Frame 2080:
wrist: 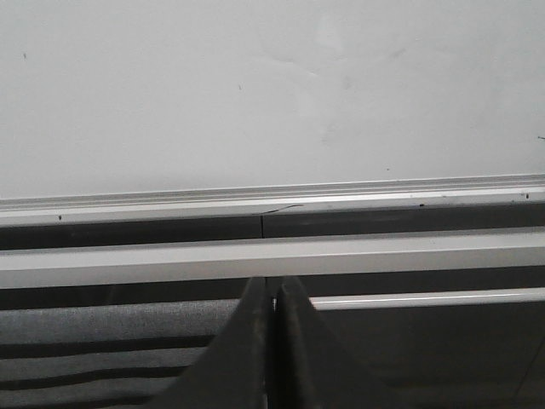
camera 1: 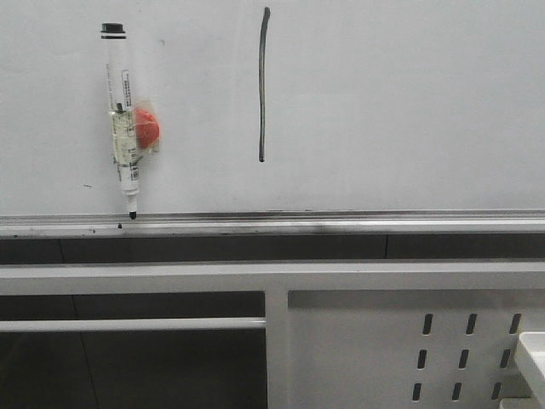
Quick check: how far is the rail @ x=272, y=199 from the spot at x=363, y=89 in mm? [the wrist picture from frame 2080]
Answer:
78 mm
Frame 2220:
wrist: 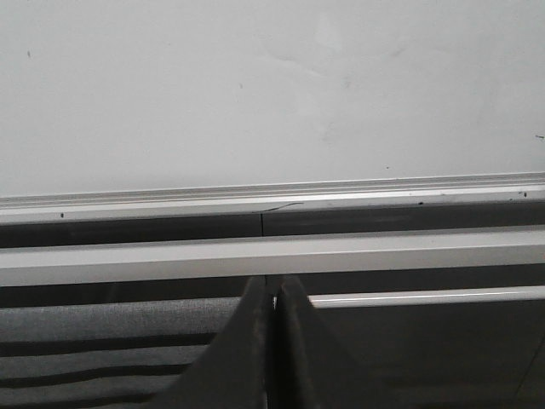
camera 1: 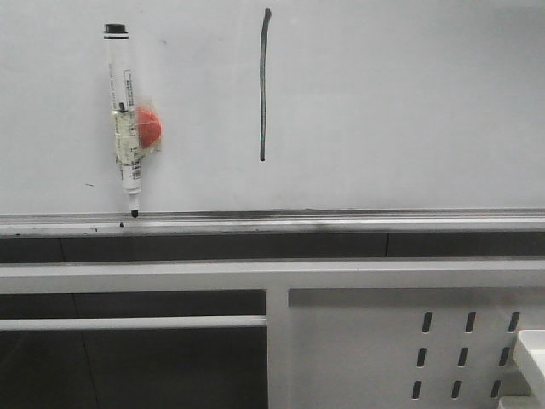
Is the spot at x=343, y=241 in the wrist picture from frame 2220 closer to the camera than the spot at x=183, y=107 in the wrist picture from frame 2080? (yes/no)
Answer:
no
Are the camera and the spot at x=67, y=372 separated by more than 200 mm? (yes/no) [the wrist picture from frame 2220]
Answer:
yes
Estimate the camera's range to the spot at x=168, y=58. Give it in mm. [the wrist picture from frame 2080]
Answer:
215 mm
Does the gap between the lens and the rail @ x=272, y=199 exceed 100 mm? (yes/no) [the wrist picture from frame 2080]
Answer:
yes
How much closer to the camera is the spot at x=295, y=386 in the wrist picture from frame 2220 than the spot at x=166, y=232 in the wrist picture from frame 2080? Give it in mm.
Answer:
195 mm
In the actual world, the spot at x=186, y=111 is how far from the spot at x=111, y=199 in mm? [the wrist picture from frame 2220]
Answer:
76 mm
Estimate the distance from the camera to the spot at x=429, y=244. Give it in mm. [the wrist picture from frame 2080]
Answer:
265 mm
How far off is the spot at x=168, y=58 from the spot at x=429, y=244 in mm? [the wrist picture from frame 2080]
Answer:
190 mm
